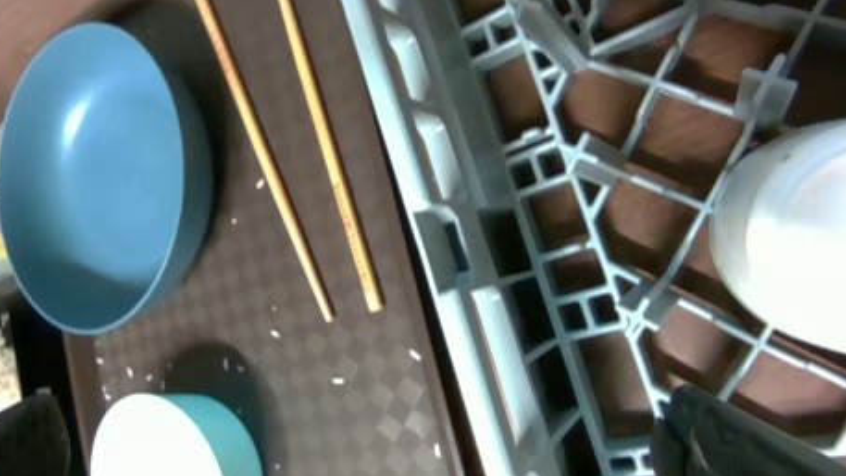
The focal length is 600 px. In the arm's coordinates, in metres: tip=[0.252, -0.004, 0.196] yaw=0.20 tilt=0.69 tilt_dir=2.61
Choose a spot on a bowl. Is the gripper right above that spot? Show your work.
Bowl: at (104, 152)
Spot straight below the gripper: (588, 311)
Gap right in the picture ≈ -0.342 m
Gap up in the picture ≈ 0.092 m
Picture right, in the arm's axes = (cos(yaw), sin(yaw)) = (cos(0.20), sin(0.20)) = (0.980, 0.199)
Picture up, in the arm's axes = (-sin(yaw), cos(yaw)) = (-0.199, 0.980)
Move = gap right × picture right + gap up × picture up = -0.342 × (0.980, 0.199) + 0.092 × (-0.199, 0.980) = (-0.353, 0.022) m
Target = tip + move = (0.252, -0.004) + (-0.353, 0.022) = (-0.101, 0.018) m
Distance to move = √((-0.353)² + 0.022²) = 0.354 m
Lined up (within 0.02 m)? 0.354 ≥ 0.02, so no
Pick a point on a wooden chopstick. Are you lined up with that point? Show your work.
Wooden chopstick: at (260, 145)
Spot straight below the gripper: (588, 311)
Gap right in the picture ≈ -0.191 m
Gap up in the picture ≈ 0.086 m
Picture right, in the arm's axes = (cos(yaw), sin(yaw)) = (cos(0.20), sin(0.20)) = (0.980, 0.199)
Picture up, in the arm's axes = (-sin(yaw), cos(yaw)) = (-0.199, 0.980)
Move = gap right × picture right + gap up × picture up = -0.191 × (0.980, 0.199) + 0.086 × (-0.199, 0.980) = (-0.204, 0.046) m
Target = tip + move = (0.252, -0.004) + (-0.204, 0.046) = (0.048, 0.042) m
Distance to move = √((-0.204)² + 0.046²) = 0.209 m
Lined up (within 0.02 m)? 0.209 ≥ 0.02, so no
